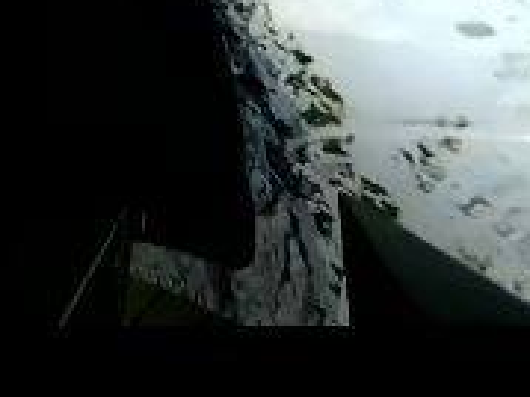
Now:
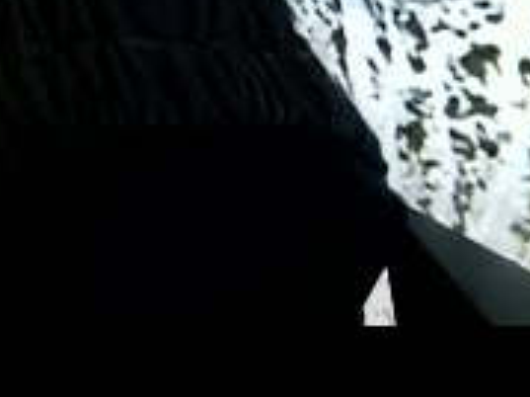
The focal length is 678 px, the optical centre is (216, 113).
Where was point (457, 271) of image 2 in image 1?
on the gripper
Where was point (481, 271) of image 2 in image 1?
on the gripper
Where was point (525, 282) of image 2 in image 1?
on the gripper
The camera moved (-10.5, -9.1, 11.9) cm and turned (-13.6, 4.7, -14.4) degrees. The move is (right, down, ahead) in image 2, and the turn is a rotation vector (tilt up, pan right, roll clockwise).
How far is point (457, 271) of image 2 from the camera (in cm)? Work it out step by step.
Same point in image 1: it moves with the camera, so can't triangulate
Depth ≈ 11.9 cm
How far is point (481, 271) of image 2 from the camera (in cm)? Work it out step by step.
Same point in image 1: it moves with the camera, so can't triangulate
Depth ≈ 11.5 cm
